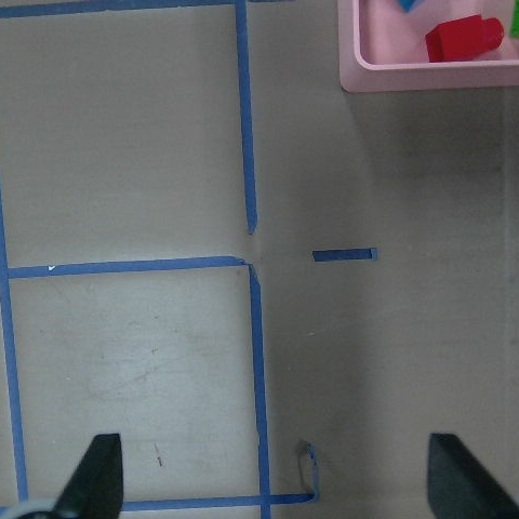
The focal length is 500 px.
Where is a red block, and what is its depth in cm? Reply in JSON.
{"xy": [456, 40], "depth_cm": 42.9}
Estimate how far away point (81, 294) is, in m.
0.484
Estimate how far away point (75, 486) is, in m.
0.116
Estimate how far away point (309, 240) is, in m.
0.476
